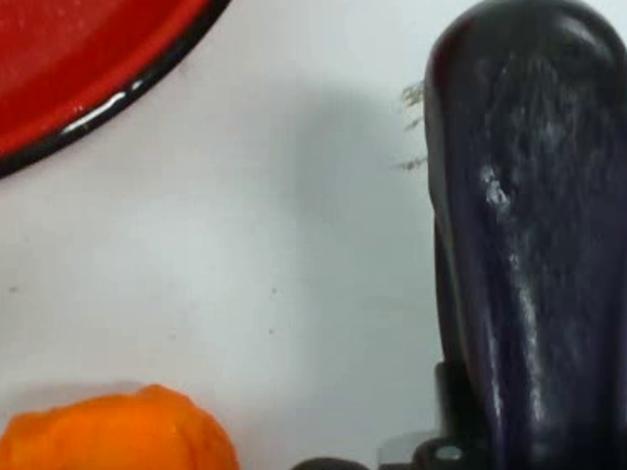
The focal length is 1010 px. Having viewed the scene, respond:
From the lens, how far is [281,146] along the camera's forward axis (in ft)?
0.819

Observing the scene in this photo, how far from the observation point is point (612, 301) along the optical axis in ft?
0.534

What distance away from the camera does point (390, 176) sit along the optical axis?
0.821ft

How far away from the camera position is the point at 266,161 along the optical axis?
0.248m

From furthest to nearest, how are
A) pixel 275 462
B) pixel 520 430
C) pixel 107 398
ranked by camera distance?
pixel 275 462 > pixel 107 398 > pixel 520 430

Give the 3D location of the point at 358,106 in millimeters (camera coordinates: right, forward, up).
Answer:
(11, 255, 32)

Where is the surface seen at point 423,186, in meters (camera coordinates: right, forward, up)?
(0.027, 0.250, 0.012)

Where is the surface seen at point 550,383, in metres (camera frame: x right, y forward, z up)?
(0.038, 0.161, -0.024)

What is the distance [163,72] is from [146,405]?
0.271ft

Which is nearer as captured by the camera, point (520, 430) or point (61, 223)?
point (520, 430)

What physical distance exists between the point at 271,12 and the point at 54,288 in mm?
87

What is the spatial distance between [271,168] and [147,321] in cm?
4.8

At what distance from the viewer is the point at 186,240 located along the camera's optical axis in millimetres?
241

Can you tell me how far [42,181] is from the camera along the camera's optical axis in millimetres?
241

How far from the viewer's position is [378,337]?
239 mm

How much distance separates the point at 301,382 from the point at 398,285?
3.3 centimetres

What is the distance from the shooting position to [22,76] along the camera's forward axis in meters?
0.243

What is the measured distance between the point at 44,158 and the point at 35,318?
37 mm

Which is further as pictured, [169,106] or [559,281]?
[169,106]

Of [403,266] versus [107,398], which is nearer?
[107,398]

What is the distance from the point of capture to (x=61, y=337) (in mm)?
232

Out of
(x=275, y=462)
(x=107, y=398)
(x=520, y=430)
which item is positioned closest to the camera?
(x=520, y=430)

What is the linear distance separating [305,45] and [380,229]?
0.051 metres
